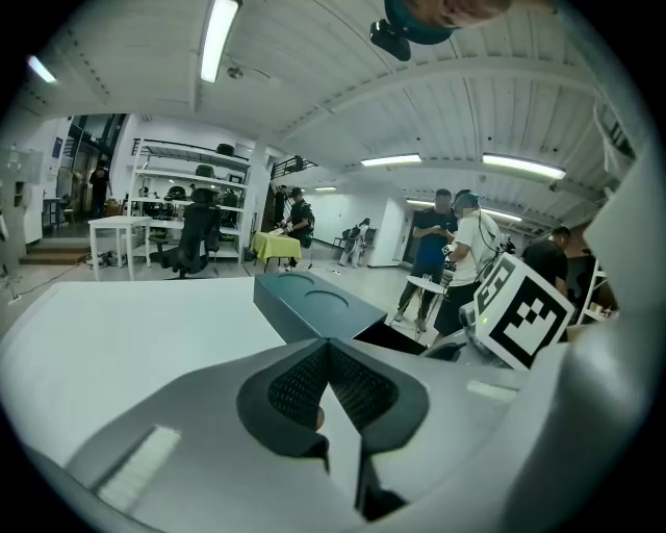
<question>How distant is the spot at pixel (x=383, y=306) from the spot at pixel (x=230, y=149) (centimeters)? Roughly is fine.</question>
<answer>375 cm.</answer>
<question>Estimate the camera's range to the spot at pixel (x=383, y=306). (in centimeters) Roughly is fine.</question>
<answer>246 cm.</answer>
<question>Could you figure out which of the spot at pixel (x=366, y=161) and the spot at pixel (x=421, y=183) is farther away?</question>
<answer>The spot at pixel (x=421, y=183).</answer>
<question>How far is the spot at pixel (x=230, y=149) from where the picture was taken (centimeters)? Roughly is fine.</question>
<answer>209 cm.</answer>
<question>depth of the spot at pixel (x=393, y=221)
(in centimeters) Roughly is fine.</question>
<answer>507 cm.</answer>
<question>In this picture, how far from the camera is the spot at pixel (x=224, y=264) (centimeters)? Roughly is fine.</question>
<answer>254 cm.</answer>
